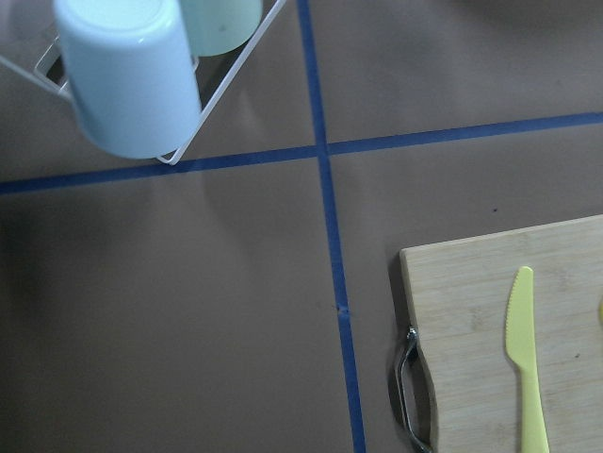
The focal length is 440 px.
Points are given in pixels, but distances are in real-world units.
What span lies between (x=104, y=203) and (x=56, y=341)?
0.118 metres

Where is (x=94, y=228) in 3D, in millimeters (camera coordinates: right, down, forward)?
(-170, 0, 359)

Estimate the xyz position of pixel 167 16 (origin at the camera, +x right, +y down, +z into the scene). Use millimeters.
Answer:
(-66, -105, 215)

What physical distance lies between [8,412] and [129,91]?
293 mm

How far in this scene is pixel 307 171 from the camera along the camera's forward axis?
36.4 cm

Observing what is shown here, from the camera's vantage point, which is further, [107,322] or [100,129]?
[107,322]

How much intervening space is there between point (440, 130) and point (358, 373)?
21.2cm

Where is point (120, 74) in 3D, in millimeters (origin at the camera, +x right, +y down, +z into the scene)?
(-91, -78, 220)

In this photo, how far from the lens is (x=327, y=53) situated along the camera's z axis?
0.367 metres

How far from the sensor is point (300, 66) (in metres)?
0.367

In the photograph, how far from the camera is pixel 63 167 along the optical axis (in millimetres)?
359

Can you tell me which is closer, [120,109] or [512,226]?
[120,109]

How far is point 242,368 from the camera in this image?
0.357m

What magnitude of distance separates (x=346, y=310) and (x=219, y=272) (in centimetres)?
10.9

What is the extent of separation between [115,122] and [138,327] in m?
0.183

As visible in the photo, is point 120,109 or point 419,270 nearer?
point 120,109

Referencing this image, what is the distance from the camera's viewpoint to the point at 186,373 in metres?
0.356

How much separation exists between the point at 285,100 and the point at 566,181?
24.4cm

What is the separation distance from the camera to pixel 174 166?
361mm

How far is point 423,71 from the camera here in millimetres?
368

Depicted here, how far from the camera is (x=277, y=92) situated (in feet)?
1.199
